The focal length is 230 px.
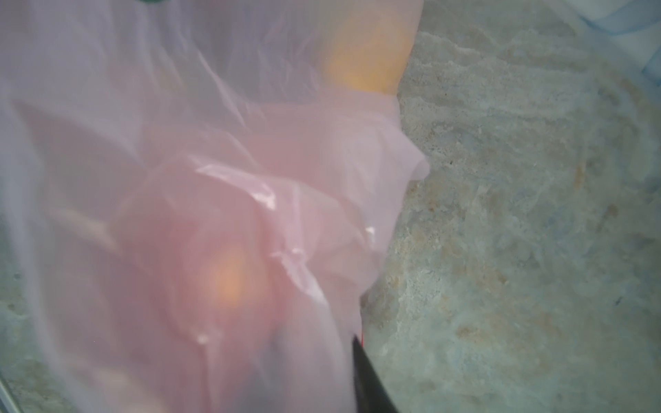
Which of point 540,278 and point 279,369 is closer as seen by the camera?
point 279,369

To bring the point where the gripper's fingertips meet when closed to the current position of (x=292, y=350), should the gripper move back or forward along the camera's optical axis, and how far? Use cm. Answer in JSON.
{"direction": "forward", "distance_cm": 7.7}

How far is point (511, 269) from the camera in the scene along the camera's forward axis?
232mm

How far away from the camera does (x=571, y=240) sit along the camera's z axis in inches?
9.06

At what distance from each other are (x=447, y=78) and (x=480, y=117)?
0.052 meters

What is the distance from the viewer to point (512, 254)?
233 mm

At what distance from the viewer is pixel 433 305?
0.235m

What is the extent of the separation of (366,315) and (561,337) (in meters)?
0.188

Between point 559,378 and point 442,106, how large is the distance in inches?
10.79

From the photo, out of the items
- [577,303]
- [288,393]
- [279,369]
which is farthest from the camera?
[577,303]

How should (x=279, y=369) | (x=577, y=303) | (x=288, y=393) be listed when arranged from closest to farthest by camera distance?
1. (x=279, y=369)
2. (x=288, y=393)
3. (x=577, y=303)

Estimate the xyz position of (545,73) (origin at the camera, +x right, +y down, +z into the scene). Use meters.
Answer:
(0.244, -0.131, 0.243)

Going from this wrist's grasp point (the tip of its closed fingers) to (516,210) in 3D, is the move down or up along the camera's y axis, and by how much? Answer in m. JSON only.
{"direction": "up", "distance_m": 0.047}

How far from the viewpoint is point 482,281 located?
0.766 feet

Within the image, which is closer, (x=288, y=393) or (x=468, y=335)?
(x=288, y=393)

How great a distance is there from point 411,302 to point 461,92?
0.216 metres

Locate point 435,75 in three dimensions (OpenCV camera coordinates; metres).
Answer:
(0.133, -0.133, 0.251)

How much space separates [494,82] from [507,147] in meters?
0.067

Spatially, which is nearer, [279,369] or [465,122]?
[279,369]

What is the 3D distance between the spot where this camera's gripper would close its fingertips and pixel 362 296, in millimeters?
157

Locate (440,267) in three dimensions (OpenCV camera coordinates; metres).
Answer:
(0.131, 0.058, 0.237)

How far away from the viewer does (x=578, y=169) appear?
234mm

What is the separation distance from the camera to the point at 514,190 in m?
0.237

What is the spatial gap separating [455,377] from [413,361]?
42mm

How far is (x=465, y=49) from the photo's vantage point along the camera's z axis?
25.1 cm

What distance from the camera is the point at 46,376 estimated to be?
0.258m

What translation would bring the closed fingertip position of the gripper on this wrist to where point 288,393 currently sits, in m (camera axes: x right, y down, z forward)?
(-0.016, 0.072, 0.069)
